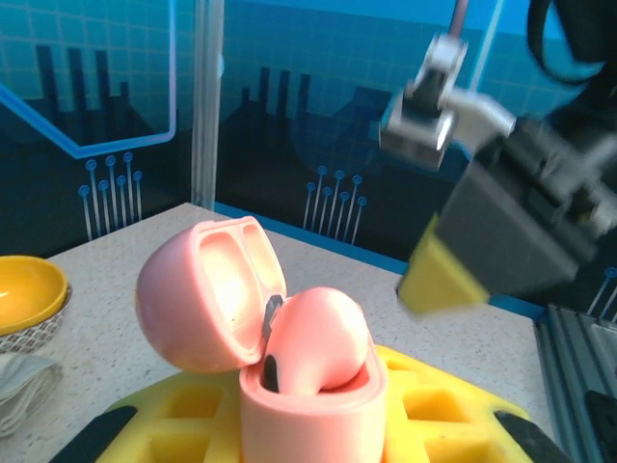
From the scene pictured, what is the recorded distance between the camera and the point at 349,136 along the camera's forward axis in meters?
0.700

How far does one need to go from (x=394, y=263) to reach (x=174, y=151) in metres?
0.496

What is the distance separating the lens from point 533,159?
159 mm

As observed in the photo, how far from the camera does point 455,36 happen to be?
0.675 ft

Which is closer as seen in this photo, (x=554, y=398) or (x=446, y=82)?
(x=446, y=82)

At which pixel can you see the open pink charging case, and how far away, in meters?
(308, 415), 0.043 meters

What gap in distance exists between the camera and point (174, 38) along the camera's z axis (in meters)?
0.678

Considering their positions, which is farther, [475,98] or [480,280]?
[475,98]

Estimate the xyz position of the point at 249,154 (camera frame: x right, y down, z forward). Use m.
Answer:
(-0.126, -0.162, 0.800)

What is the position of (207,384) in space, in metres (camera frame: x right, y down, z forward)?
(-0.018, 0.027, 0.066)

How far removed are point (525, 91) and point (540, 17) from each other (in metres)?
0.452

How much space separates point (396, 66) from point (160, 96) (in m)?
0.427

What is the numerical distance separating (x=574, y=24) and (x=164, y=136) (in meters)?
0.689

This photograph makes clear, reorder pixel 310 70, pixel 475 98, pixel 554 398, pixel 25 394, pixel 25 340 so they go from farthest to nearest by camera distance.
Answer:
pixel 310 70 → pixel 554 398 → pixel 25 340 → pixel 25 394 → pixel 475 98

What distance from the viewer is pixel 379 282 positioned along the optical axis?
641 millimetres

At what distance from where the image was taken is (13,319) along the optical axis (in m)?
0.394

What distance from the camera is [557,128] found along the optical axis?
181 mm

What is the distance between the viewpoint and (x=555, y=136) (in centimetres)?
16.3
